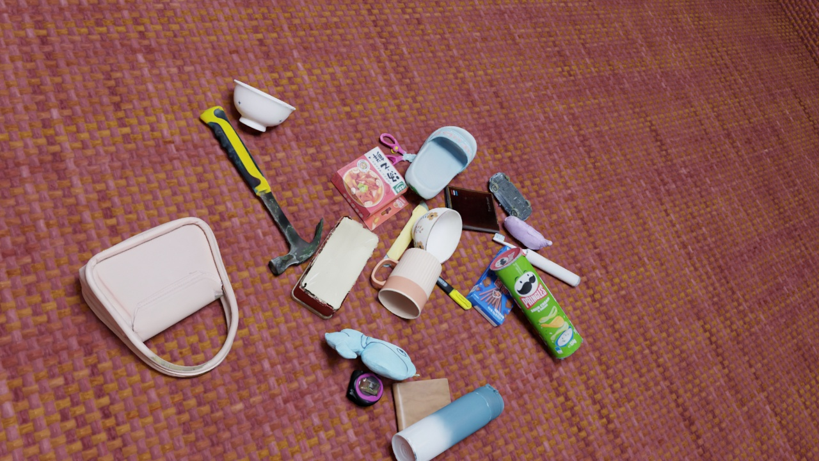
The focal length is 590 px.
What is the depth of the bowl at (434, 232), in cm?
113.8
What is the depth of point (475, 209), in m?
1.234
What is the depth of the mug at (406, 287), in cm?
108.1
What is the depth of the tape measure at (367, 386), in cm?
98.9
